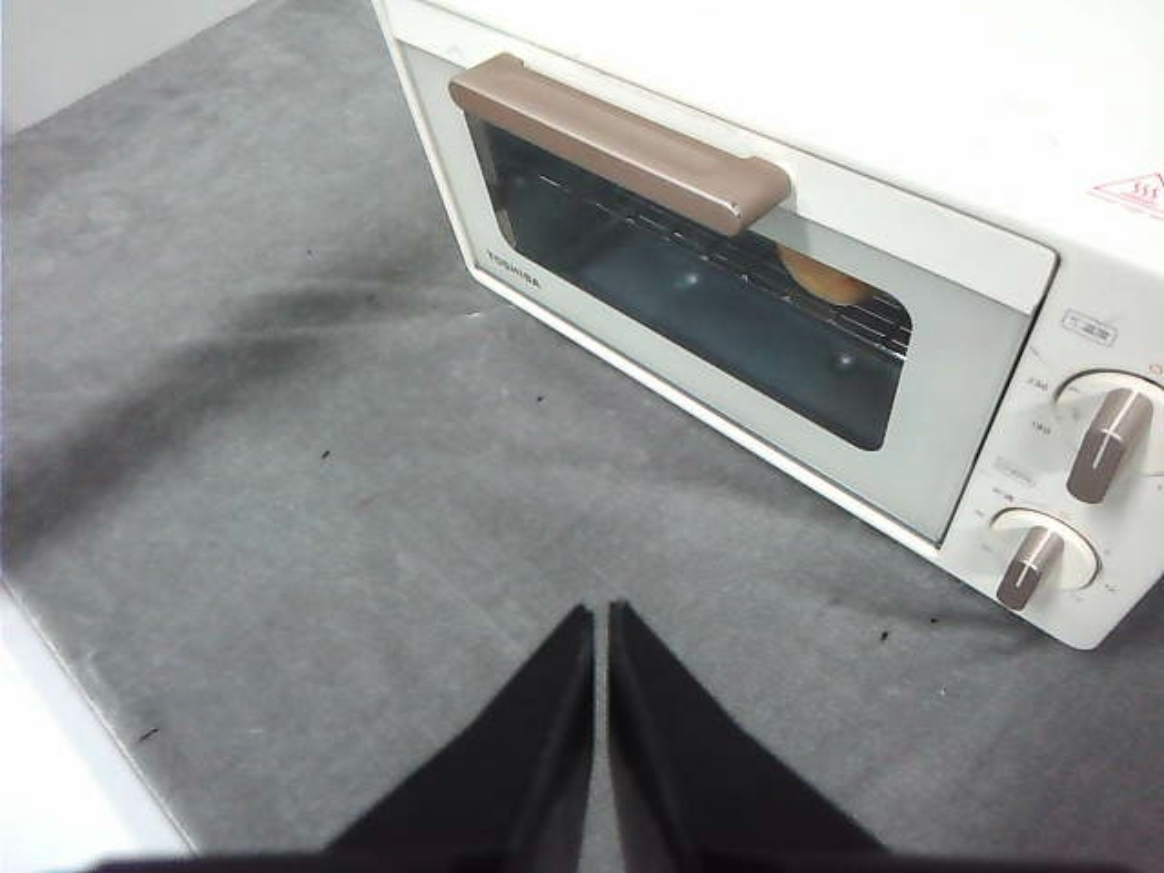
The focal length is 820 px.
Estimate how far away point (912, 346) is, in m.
0.274
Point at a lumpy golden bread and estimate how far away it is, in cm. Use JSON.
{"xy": [833, 286], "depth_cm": 29.7}
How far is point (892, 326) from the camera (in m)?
0.283
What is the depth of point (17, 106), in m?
0.712
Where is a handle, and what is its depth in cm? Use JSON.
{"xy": [717, 190], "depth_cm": 25.3}
